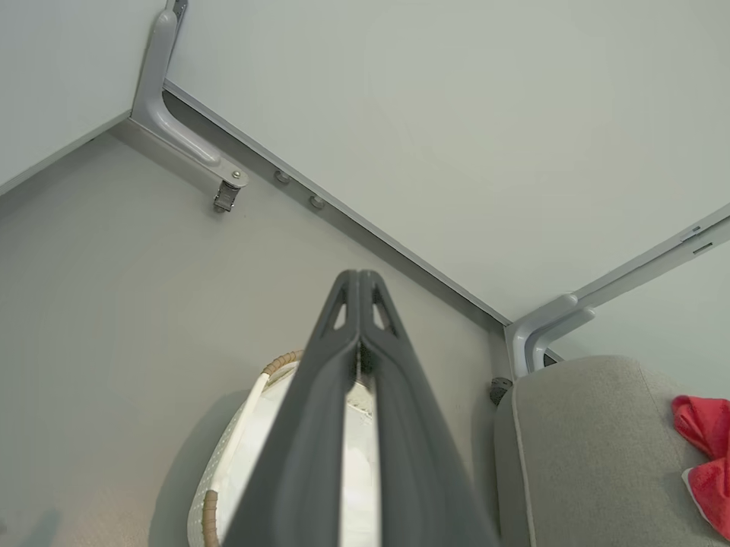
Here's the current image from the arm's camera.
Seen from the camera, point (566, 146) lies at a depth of 63.4cm.
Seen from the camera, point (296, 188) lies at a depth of 83.6cm.
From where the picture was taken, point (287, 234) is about 74.1cm away.
